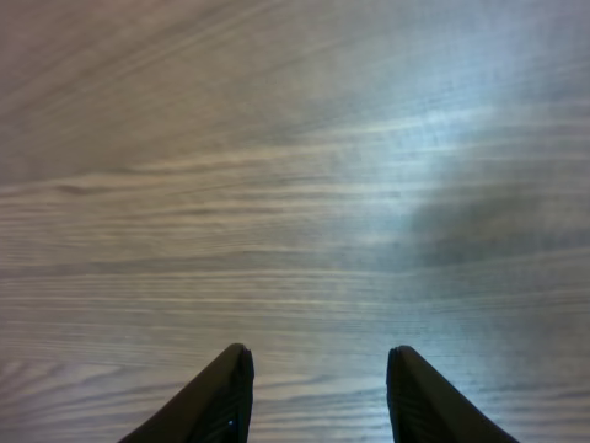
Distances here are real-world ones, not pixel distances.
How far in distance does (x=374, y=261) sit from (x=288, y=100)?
4.60 inches

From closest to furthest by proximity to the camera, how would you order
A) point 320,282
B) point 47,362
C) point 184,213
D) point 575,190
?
1. point 575,190
2. point 320,282
3. point 184,213
4. point 47,362

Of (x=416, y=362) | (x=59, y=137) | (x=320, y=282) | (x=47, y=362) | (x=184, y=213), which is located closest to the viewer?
(x=416, y=362)

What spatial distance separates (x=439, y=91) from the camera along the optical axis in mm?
222

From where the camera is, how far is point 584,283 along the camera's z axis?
0.209 metres

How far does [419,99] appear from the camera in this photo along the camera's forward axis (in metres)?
0.227

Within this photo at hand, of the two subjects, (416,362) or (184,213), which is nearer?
(416,362)

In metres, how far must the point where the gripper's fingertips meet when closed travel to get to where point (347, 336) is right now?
0.179

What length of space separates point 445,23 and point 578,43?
6.8 centimetres

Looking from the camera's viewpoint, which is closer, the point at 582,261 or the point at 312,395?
the point at 582,261

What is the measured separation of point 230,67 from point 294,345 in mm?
195

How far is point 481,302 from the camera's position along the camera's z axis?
0.230 meters

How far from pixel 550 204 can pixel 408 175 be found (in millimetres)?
78

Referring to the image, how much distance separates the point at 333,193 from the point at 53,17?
261 millimetres

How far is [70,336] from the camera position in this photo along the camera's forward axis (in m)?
0.365

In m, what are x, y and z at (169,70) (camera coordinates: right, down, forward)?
(-0.089, -0.107, 0.286)

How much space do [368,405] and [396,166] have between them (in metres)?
0.161

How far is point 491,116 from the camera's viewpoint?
8.42 inches

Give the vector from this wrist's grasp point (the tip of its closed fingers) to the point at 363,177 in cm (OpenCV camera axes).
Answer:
(3.7, -6.2, 15.1)

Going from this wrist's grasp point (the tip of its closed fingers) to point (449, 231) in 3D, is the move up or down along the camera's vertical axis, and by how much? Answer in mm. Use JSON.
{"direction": "up", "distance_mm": 28}

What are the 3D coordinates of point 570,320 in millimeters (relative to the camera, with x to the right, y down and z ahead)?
(155, 56, 214)

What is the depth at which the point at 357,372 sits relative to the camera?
0.876 feet

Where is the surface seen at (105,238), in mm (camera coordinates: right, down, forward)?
(-153, 13, 331)

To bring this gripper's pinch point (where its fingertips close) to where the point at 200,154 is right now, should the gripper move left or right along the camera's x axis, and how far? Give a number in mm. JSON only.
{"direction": "left", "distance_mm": 71}

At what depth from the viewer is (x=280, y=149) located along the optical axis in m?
0.263

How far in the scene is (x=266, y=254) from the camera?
0.279 meters

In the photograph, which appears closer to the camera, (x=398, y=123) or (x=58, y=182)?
(x=398, y=123)
